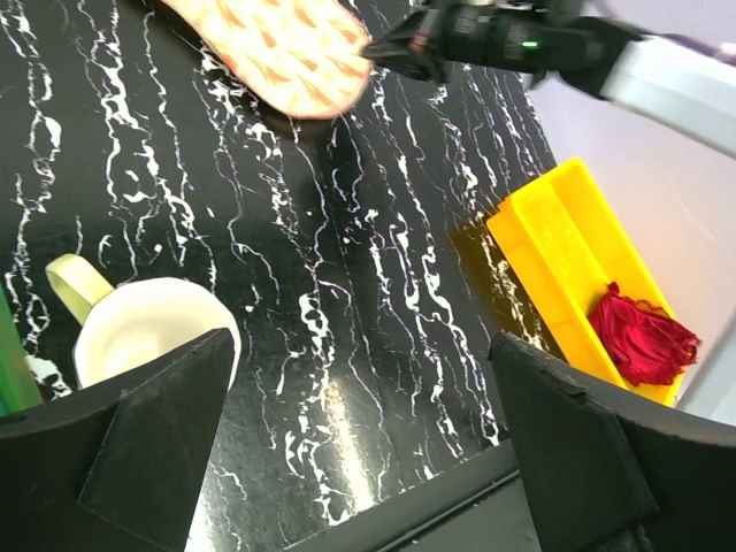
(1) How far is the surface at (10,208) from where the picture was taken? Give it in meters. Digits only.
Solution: 0.321
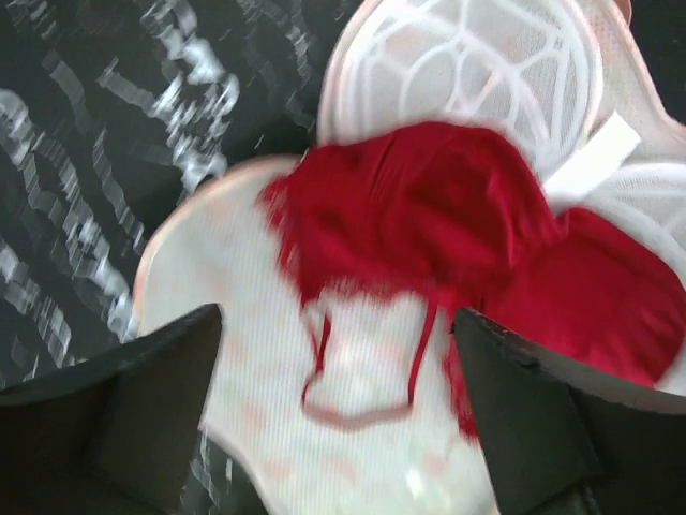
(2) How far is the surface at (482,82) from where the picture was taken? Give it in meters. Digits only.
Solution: 0.258
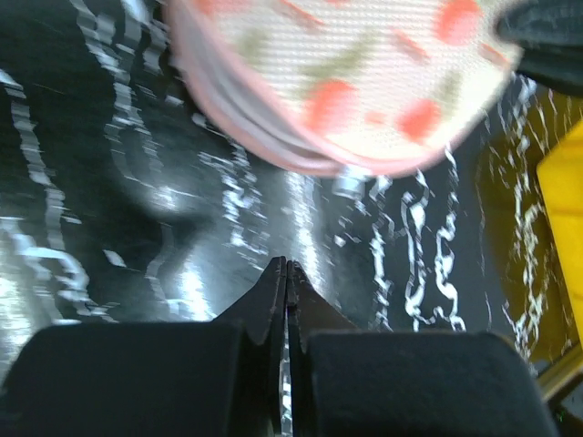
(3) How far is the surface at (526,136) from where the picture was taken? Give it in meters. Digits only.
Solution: 0.349
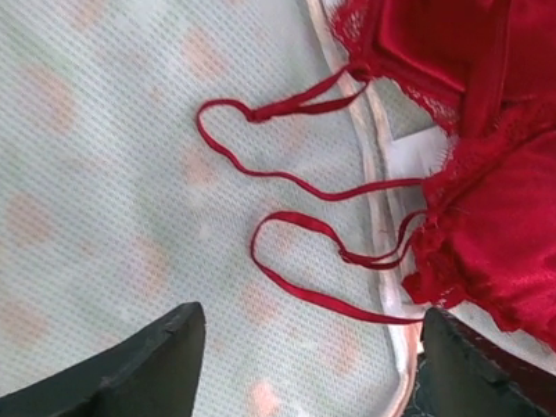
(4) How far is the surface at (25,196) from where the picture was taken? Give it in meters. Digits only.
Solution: 0.242
